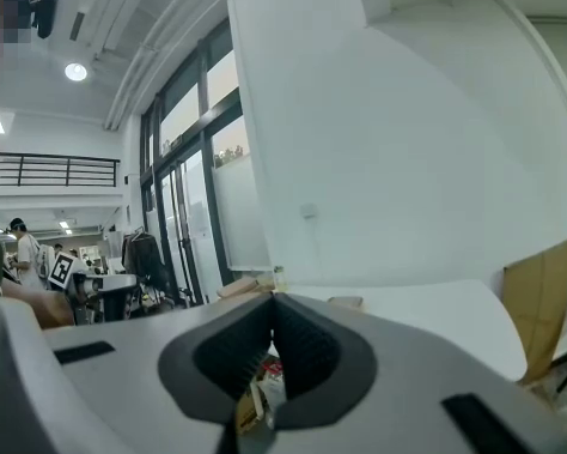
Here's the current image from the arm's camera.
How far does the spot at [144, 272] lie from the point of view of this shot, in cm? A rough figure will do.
258
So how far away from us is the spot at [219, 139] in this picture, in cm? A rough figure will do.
207
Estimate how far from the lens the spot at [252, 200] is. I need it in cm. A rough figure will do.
180
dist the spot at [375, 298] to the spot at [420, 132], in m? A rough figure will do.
0.91
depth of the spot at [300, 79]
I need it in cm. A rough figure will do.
105
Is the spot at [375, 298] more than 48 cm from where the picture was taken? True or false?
true
